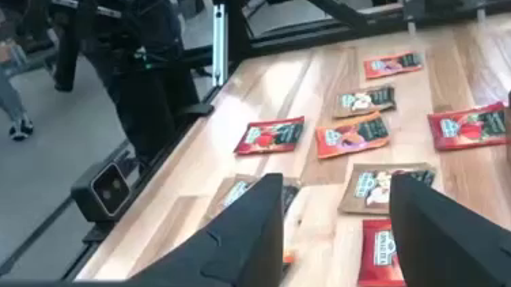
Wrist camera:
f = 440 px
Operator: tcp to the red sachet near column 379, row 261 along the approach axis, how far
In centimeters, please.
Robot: The red sachet near column 379, row 261 is 15.8 cm ahead.
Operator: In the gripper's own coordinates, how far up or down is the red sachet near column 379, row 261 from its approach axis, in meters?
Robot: Move 0.151 m down.
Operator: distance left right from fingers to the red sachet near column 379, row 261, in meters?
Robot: 0.049 m to the right.
